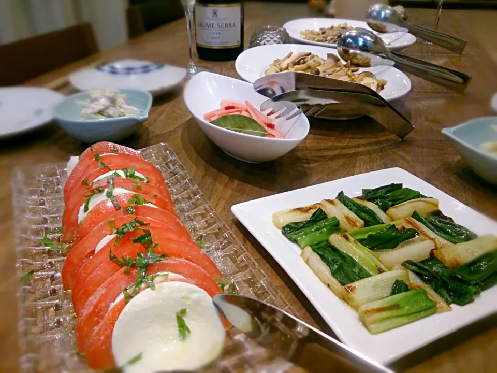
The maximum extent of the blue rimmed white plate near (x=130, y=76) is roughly 0.168 metres.
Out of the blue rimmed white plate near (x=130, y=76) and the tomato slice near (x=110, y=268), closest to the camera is the tomato slice.
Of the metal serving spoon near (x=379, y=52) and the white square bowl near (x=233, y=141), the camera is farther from the metal serving spoon.
